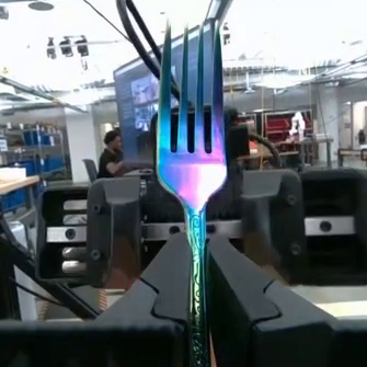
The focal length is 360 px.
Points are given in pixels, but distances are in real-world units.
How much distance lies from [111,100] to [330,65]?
3240 millimetres

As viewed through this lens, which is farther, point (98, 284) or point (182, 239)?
point (98, 284)

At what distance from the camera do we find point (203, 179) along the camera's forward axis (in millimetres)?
115

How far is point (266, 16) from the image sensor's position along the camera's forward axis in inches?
200.74

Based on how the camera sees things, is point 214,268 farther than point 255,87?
No

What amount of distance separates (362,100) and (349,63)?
0.575 meters

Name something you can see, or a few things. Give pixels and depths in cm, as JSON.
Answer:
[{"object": "iridescent fork", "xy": [191, 155], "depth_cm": 11.8}]

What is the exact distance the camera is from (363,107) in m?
5.299

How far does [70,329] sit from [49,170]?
17.886ft

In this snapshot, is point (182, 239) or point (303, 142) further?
point (303, 142)

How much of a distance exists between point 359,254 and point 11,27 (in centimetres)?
511.8

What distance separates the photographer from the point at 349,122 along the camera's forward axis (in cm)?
537.9

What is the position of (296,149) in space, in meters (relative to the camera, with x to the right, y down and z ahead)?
(1.704, -0.512, 5.523)

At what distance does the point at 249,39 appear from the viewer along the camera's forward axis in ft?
17.037

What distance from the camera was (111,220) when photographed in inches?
7.33

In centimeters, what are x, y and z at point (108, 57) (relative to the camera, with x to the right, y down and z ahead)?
(-105.1, -176.3, 495.1)

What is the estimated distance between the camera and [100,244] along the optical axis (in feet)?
0.610

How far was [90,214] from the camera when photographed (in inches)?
7.45
